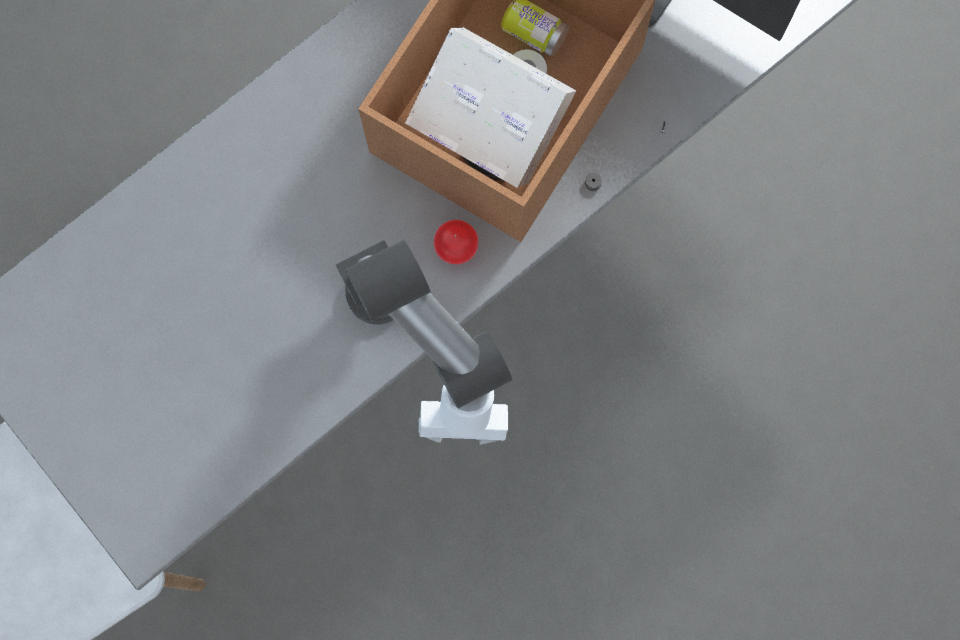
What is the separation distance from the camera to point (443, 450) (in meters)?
3.36

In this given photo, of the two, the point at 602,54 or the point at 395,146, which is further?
the point at 602,54

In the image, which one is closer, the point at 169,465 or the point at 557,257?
the point at 169,465

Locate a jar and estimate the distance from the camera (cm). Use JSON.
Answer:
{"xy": [534, 26], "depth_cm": 256.1}

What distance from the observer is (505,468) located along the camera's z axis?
11.004ft

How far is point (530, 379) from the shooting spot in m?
3.39

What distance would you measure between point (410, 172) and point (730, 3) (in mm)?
598

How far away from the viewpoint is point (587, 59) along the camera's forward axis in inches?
102.89

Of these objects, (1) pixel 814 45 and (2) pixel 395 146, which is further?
(1) pixel 814 45

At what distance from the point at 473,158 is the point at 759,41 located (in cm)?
57.6

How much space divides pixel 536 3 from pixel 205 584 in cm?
147.5

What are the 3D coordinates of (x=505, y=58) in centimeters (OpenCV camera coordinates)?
(3.9, -40.4, 236.8)

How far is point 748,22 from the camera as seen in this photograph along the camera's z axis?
2551mm

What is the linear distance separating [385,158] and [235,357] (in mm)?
414

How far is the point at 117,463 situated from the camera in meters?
2.48

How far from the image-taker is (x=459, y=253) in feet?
8.17

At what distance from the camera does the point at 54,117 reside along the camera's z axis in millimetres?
3520

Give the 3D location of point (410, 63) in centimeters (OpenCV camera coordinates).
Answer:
(-11.2, -41.2, 246.3)
